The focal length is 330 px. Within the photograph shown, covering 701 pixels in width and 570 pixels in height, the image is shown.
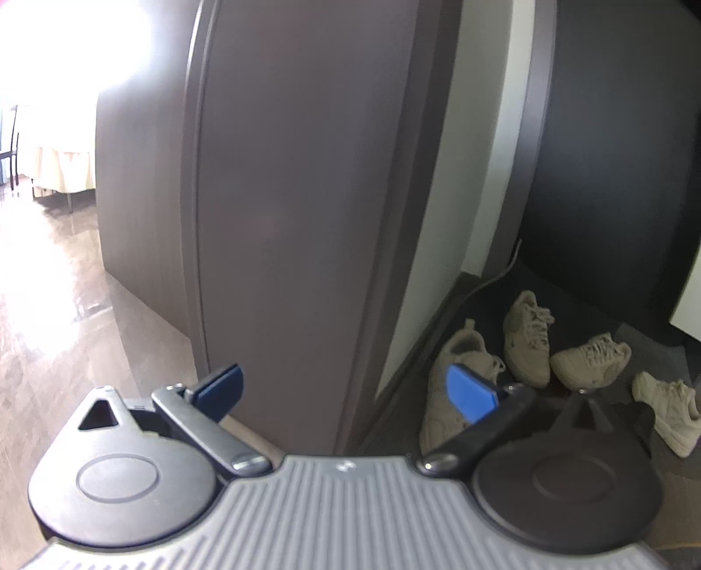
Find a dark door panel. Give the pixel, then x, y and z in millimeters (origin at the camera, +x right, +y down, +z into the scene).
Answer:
[298,219], at (-40, -57, 253)

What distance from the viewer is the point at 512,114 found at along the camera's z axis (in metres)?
0.689

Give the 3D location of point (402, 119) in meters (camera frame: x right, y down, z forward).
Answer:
(0.034, -0.111, 0.187)

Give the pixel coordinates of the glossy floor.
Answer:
(51,329)

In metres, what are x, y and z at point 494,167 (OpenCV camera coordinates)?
(0.392, -0.336, 0.772)

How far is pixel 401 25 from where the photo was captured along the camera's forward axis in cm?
15.6

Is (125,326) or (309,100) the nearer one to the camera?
(309,100)

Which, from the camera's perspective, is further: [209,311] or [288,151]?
[209,311]

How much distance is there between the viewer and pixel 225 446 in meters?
0.068

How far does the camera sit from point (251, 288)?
311 mm

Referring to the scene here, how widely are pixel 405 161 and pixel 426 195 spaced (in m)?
0.051

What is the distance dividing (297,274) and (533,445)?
0.237m

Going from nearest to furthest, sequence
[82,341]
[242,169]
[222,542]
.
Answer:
[222,542] → [242,169] → [82,341]

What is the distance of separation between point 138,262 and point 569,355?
0.951 metres

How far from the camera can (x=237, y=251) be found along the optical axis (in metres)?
0.301

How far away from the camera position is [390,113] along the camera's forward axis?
0.187 metres

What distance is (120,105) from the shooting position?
46.2 centimetres

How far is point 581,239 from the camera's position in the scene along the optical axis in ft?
2.863

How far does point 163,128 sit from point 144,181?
0.404 ft
